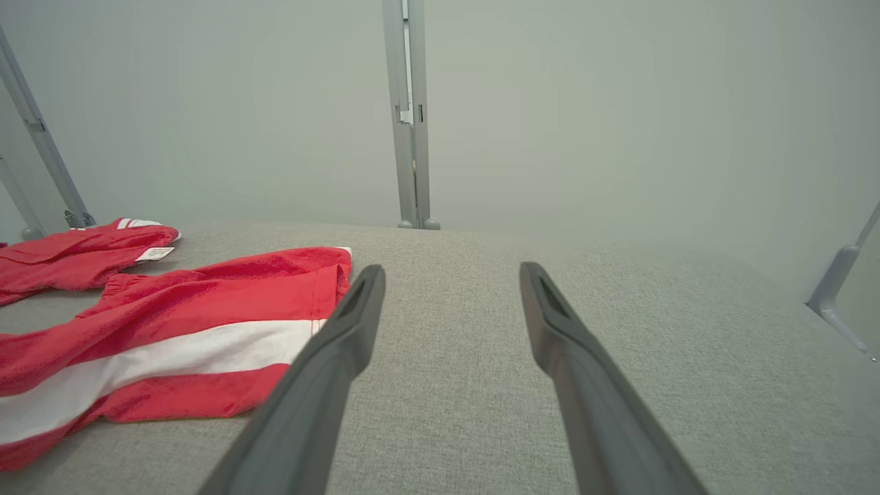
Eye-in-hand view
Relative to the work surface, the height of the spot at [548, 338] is 14.4cm.
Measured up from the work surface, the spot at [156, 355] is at 2.2cm.
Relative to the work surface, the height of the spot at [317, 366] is 14.5cm.
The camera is 20.2cm above the work surface.
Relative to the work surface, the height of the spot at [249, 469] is 14.7cm.
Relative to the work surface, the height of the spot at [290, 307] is 3.5cm.
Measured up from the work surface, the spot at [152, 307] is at 3.9cm.
